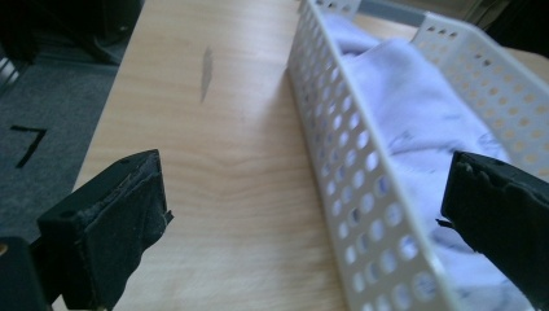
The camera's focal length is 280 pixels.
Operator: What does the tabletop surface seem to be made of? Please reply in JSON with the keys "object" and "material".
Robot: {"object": "tabletop", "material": "wood or wood laminate"}
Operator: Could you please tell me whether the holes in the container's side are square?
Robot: The holes in the container's side are actually round, not square.
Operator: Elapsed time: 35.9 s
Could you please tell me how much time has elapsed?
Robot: 35.9 seconds
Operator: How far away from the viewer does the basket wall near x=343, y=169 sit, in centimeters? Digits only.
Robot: 16.6
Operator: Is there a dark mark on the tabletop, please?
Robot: Yes, there is.
